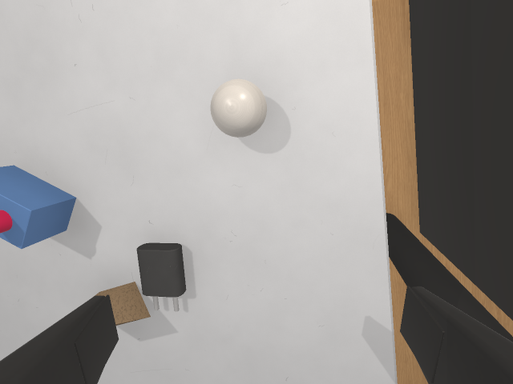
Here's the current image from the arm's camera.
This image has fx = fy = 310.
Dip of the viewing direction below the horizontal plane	75 degrees
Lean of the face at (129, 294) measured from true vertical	0 degrees
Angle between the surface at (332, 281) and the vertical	90 degrees
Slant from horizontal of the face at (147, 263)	0 degrees
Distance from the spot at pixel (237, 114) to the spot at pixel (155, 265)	0.145 m
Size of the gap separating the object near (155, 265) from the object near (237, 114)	0.105 m
